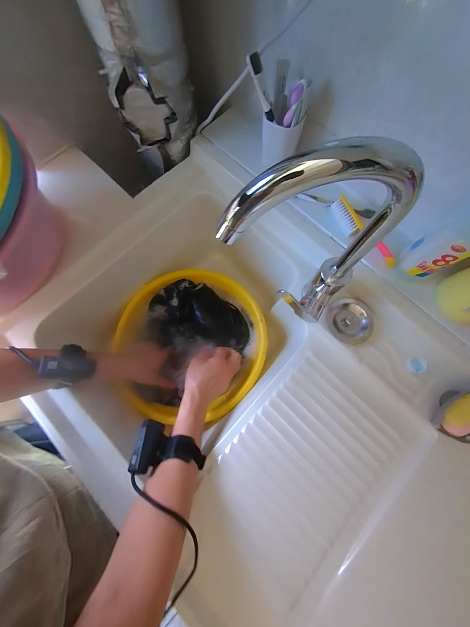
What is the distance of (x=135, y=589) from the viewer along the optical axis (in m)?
0.239

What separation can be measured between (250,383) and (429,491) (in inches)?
15.11

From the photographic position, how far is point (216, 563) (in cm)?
36.7

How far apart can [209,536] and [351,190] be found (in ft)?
2.178

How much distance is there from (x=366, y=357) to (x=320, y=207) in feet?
0.961

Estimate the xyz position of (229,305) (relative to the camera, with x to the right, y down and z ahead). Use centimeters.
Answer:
(-1.2, -1.9, 57.5)

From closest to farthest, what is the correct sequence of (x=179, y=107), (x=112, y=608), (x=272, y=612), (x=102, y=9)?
(x=112, y=608)
(x=102, y=9)
(x=272, y=612)
(x=179, y=107)

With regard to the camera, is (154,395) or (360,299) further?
(154,395)

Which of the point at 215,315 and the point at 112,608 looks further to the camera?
the point at 215,315

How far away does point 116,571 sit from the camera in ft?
0.840

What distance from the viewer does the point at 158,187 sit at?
1.646 feet

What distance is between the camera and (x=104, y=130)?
1.887 ft

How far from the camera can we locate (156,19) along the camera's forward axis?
315 mm

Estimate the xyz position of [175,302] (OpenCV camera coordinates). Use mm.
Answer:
(-145, -27, 555)

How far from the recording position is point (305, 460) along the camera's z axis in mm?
397

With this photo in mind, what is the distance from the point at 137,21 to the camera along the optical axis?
1.042 ft

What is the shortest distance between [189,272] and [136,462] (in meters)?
0.400

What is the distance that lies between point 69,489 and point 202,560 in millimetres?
246

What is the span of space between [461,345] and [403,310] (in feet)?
0.313

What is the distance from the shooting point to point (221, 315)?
565 mm

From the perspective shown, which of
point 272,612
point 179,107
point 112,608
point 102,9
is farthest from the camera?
point 179,107

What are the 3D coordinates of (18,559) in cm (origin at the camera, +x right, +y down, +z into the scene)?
(-19.1, 21.7, 20.3)
